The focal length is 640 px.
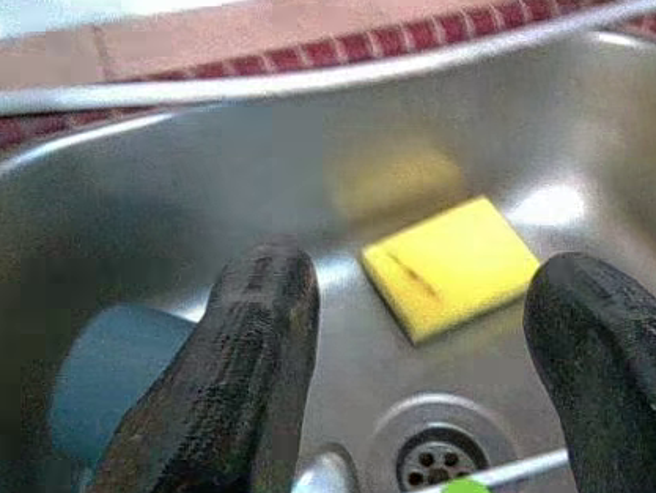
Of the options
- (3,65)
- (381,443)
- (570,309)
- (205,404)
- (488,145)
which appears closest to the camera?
(205,404)

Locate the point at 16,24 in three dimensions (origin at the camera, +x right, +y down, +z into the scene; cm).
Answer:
(-16.0, -11.5, 33.6)

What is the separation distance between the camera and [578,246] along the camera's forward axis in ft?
1.380

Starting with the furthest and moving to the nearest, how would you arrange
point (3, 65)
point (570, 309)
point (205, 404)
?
point (3, 65), point (570, 309), point (205, 404)

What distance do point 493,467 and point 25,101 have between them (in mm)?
292

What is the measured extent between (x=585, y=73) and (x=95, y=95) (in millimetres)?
270

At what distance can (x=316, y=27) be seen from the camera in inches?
13.53

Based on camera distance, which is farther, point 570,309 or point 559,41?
point 559,41

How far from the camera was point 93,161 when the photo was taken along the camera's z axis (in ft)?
0.993

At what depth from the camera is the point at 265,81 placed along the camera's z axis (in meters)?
0.308

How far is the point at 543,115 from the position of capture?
38.4 centimetres

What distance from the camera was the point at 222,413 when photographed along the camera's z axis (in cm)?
6.4

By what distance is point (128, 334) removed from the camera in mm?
306

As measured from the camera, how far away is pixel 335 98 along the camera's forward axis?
326 mm

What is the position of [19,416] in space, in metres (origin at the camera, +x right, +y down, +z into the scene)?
(-0.135, 0.075, 0.289)

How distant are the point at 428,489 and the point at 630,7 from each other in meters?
0.289

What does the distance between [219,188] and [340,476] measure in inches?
6.42

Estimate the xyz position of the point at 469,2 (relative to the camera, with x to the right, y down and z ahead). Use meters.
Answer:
(0.082, -0.142, 0.359)

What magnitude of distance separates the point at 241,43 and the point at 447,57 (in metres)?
0.109

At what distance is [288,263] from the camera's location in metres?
0.097

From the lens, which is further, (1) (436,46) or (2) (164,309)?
(2) (164,309)

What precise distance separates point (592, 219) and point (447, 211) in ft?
0.330

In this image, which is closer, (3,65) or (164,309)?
(3,65)
